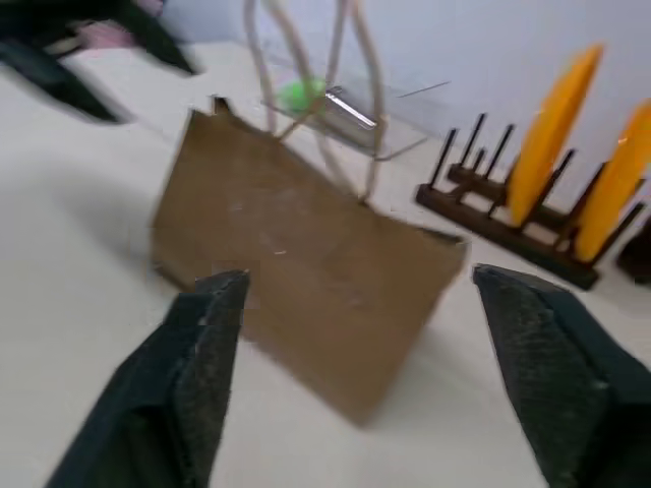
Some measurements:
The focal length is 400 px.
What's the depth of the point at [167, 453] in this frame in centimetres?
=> Around 6 cm
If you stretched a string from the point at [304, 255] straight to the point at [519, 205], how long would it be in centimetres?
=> Around 28 cm
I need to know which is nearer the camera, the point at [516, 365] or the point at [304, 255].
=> The point at [516, 365]
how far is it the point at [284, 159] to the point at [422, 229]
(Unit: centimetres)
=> Around 9 cm
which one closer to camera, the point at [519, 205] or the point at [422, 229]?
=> The point at [422, 229]
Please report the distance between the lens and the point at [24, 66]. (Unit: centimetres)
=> Around 20 cm
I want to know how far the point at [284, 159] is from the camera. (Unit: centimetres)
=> Around 23 cm
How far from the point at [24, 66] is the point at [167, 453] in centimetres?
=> Around 22 cm
